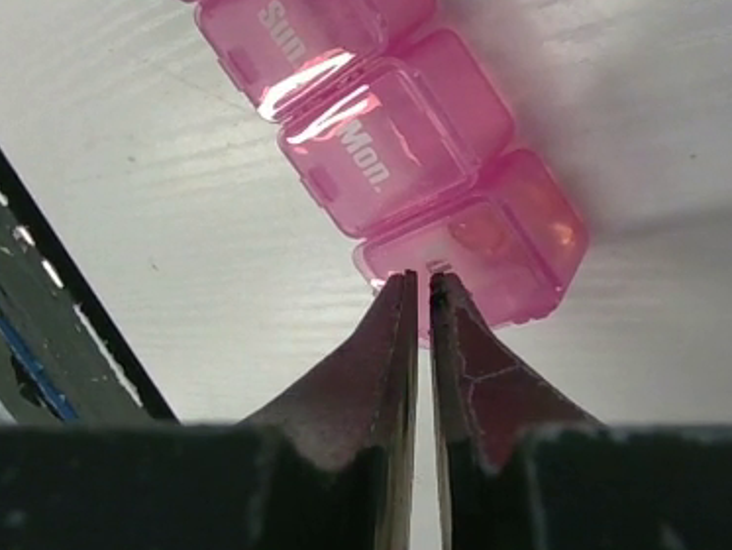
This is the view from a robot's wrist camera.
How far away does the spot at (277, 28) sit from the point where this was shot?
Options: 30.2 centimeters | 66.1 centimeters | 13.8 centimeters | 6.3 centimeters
13.8 centimeters
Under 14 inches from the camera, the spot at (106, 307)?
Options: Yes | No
Yes
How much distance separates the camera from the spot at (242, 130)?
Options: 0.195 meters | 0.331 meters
0.195 meters
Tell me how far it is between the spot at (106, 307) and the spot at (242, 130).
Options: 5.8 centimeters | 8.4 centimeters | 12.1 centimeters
12.1 centimeters
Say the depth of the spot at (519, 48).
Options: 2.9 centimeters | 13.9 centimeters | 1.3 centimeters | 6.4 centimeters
13.9 centimeters
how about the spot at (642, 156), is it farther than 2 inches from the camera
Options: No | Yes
Yes
